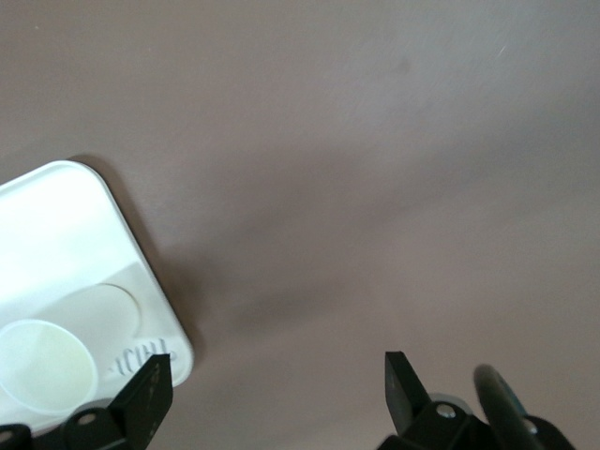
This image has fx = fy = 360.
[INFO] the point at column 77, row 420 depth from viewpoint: 10.2 centimeters.
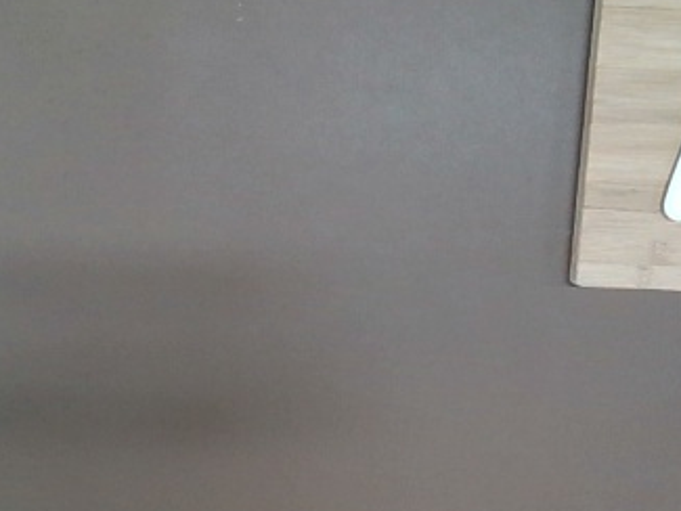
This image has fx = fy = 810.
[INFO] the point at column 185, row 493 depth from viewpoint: 59.7 centimeters.
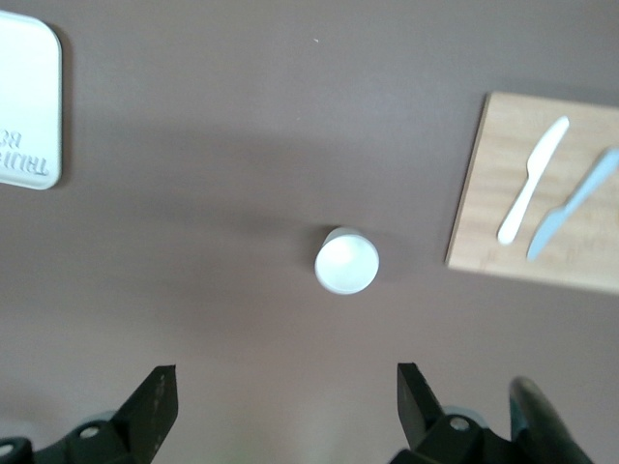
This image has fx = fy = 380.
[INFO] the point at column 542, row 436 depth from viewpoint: 9.4 centimeters.
